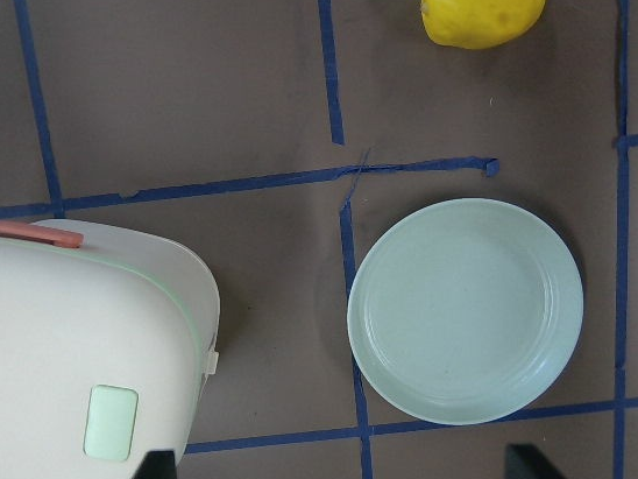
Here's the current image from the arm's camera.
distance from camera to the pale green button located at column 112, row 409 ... 30 centimetres.
